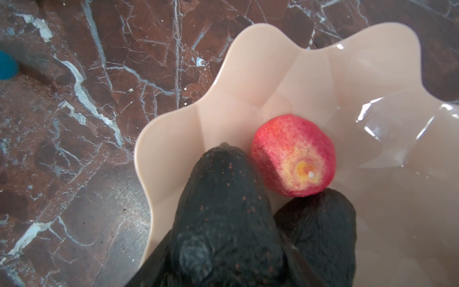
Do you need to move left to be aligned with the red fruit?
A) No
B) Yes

A) No

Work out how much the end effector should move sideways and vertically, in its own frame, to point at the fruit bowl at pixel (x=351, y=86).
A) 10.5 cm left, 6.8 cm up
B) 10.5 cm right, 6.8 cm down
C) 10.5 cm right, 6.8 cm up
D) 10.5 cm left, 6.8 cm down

C) 10.5 cm right, 6.8 cm up

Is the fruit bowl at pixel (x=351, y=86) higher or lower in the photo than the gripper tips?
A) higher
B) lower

A) higher

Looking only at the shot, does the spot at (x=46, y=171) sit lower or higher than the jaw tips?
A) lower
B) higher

B) higher

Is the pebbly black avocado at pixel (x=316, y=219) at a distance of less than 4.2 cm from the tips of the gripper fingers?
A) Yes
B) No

B) No

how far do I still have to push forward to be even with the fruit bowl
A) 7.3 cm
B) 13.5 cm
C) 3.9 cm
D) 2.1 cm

A) 7.3 cm

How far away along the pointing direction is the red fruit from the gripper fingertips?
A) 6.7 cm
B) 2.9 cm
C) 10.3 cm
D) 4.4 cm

B) 2.9 cm

